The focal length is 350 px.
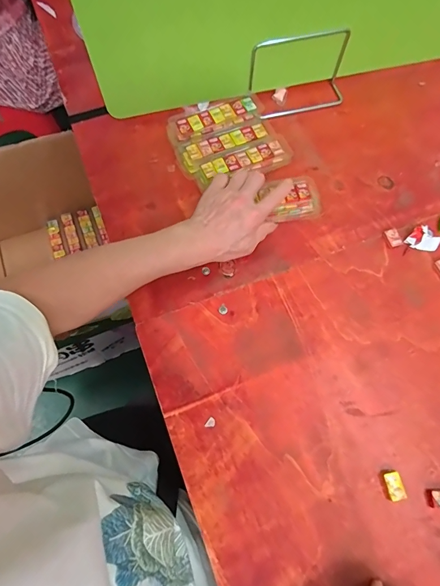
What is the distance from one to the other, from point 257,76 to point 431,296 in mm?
405

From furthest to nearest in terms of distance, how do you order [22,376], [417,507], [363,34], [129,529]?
[363,34], [417,507], [129,529], [22,376]

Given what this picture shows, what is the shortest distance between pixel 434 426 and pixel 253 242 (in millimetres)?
290

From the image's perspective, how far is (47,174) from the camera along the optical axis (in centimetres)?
77.2

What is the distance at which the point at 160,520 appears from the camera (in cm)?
32.8

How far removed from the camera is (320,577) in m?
0.333

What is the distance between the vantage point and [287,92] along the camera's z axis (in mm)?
563

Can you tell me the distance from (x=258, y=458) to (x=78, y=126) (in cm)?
54.4

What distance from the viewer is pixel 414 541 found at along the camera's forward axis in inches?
13.67

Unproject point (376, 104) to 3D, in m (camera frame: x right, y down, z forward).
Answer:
(0.254, -0.306, 0.565)

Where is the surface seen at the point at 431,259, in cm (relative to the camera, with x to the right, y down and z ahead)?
(27.8, -4.4, 45.8)

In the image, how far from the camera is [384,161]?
52.3 centimetres

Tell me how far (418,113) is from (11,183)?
0.801 m

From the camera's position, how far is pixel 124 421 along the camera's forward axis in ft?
1.690

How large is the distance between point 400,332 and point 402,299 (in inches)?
1.76

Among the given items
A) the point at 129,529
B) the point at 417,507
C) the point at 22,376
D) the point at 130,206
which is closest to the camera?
the point at 22,376

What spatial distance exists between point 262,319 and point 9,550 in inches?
12.22

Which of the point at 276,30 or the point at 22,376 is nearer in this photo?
the point at 22,376

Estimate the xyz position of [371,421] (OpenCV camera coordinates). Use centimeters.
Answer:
(16.9, 14.4, 38.7)

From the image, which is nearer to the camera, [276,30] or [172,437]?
[172,437]

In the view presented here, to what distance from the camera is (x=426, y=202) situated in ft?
1.625

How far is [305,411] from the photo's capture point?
0.384 m

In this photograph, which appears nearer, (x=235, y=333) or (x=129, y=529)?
(x=129, y=529)
